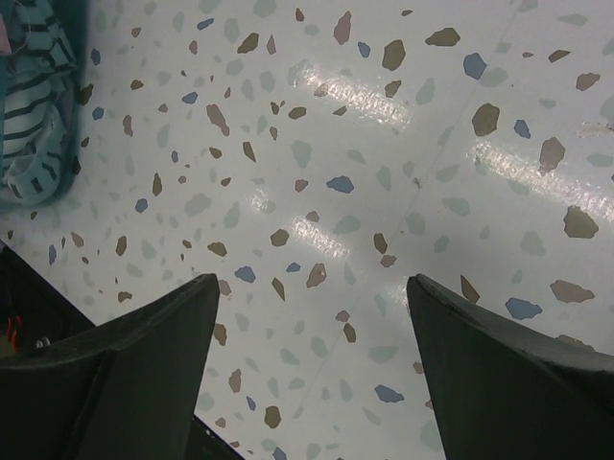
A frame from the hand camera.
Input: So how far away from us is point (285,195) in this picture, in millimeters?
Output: 276
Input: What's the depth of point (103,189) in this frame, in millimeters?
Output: 351
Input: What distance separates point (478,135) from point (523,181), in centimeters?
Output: 3.7
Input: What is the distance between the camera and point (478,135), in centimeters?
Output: 22.3
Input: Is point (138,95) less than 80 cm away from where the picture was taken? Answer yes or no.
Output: Yes
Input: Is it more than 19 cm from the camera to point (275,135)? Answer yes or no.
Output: Yes
